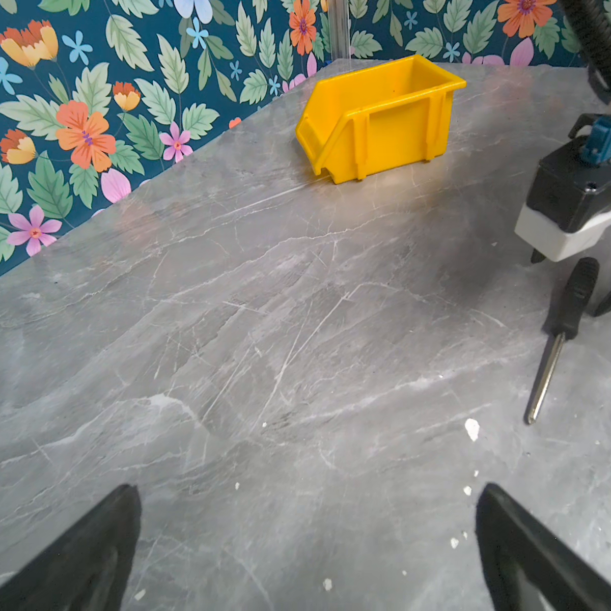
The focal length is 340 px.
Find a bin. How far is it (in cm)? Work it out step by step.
Location: (391, 133)
Endpoints: (299, 141), (452, 100)
Size in the image = √((452 - 299)² + (141 - 100)²) = 158 px
True size ≈ 19.3 cm
Depth = focal length × true size / size in the image = 340 × 19.3 / 158 = 41.5 cm
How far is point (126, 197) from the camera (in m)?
0.520
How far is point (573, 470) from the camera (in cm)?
19.4
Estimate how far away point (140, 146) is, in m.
0.525
